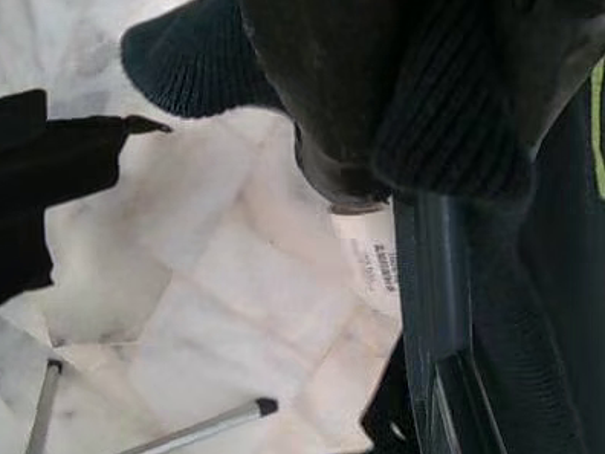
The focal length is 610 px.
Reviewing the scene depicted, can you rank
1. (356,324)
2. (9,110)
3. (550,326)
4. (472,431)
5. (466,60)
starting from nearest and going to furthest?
1. (466,60)
2. (472,431)
3. (550,326)
4. (9,110)
5. (356,324)

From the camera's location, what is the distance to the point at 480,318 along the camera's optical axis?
0.114 meters

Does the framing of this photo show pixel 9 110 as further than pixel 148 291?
No

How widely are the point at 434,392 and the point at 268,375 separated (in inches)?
37.06

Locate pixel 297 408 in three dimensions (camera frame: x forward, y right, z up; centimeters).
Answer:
(101.0, -0.8, -30.4)

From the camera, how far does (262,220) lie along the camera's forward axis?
3.111 ft

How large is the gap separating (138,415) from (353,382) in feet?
1.466

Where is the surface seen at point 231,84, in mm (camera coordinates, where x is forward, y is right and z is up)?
(112, -12, 25)

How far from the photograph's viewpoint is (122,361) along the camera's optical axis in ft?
3.723

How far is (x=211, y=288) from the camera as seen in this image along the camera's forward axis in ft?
3.335

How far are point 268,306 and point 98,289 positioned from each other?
1.088ft

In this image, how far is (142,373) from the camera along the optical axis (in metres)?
1.124

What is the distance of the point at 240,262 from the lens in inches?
38.63

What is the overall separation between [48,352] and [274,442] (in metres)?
0.482

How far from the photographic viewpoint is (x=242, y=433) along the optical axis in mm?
1068

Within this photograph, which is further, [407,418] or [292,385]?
[292,385]

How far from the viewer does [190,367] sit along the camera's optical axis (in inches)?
42.42

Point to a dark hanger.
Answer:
[449,317]
